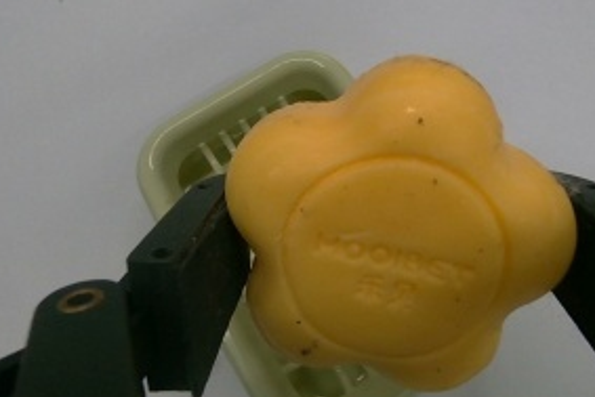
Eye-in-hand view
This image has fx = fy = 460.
Operator: Which is the closer of the two, the yellow flower-shaped soap bar or the pale green slotted soap dish?
(A) the yellow flower-shaped soap bar (B) the pale green slotted soap dish
Robot: A
Operator: Let me know whether the yellow flower-shaped soap bar exceeds 10cm in width.
(A) Yes (B) No
Robot: B
